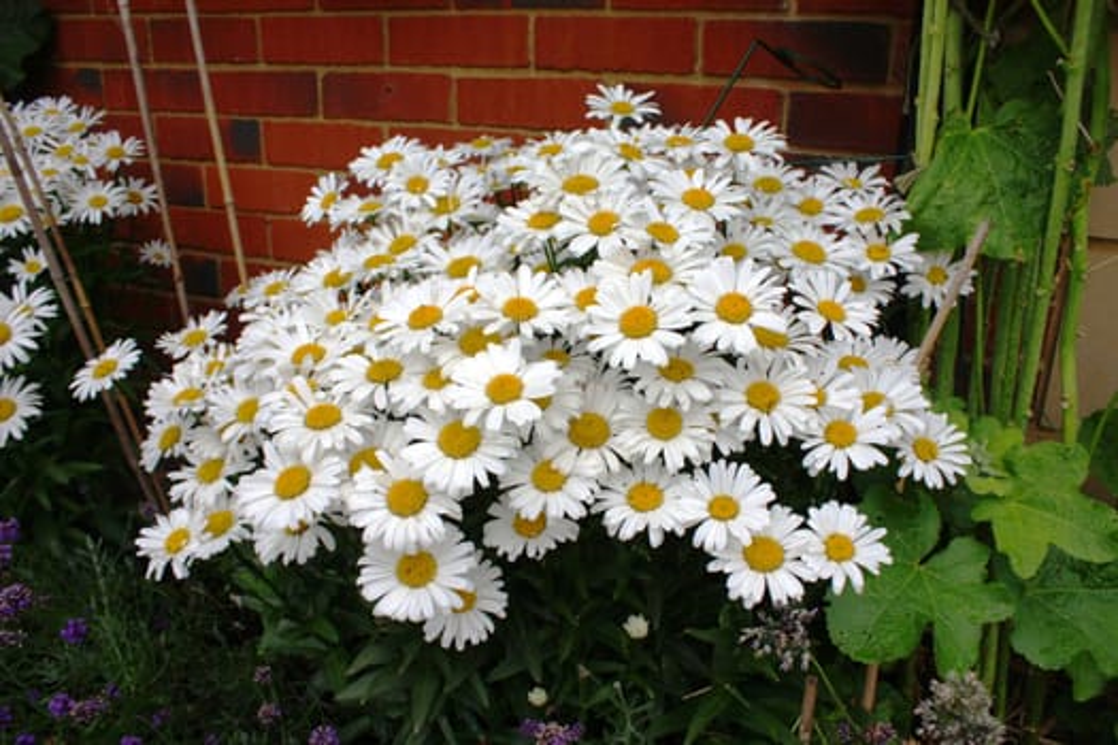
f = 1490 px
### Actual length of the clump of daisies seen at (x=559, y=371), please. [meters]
0.67 m.

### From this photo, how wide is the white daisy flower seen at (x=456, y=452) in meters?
0.08 m.

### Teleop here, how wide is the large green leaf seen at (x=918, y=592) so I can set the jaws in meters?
0.14 m.

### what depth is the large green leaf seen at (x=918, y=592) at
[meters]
1.30 m.

